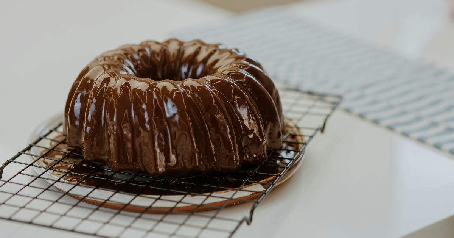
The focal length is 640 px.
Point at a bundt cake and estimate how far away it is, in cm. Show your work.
Pixel: (174, 108)
Edges: (65, 108), (281, 110)
Span in the image = sqrt((281 - 65)**2 + (110 - 108)**2) = 216 px
Actual span ~ 23.5 cm
Depth = focal length * actual span / span in the image = 640 * 23.5 / 216 = 69.6 cm
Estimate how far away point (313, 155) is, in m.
0.845
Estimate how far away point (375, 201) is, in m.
0.744
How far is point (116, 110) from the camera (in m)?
0.679
